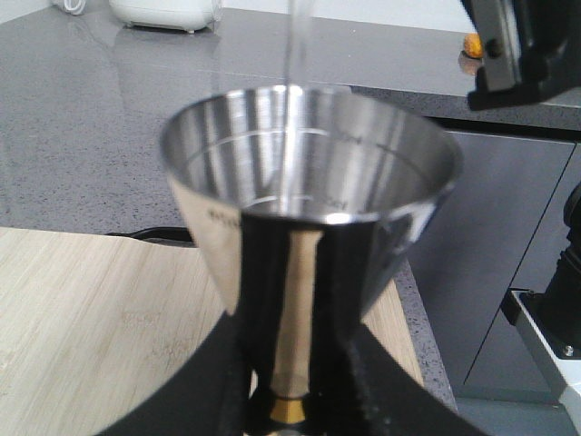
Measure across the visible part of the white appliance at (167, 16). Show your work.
Physical span ≈ 19.3 cm
Endpoints: (117, 16), (217, 16)
Apparent span = 217 - 117 = 100 px
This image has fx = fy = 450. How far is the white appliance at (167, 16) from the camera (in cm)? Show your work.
Depth = focal length * physical span / apparent span = 450 * 19.3 / 100 = 86.8 cm
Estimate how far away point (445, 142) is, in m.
0.077
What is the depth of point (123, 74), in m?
0.654
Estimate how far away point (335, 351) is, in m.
0.079
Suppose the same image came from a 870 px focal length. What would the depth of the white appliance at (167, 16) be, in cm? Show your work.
Depth = focal length * physical span / apparent span = 870 * 19.3 / 100 = 167.9 cm
